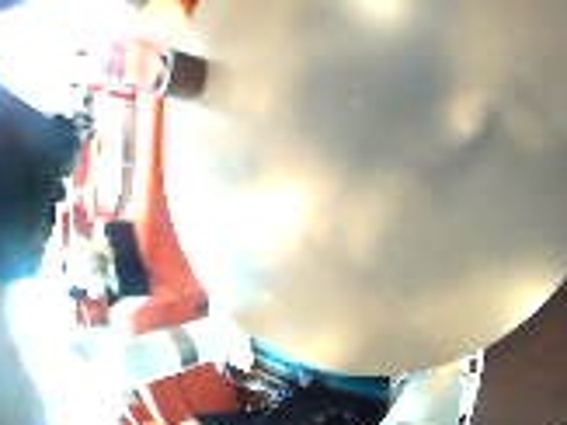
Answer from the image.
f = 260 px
Need depth of point 161,224 from the camera.

About 1144 millimetres

Tell me the distance from the viewpoint to point 492,224.

About 235 millimetres

So how far is point 429,78 from point 492,224?

About 174 millimetres

distance from camera to point 203,207?

About 567 millimetres

Distance from camera to point 311,29 minus distance to point 429,78: what is it?

About 89 millimetres

From this vantage point, how far off is point 346,64?

About 305 millimetres

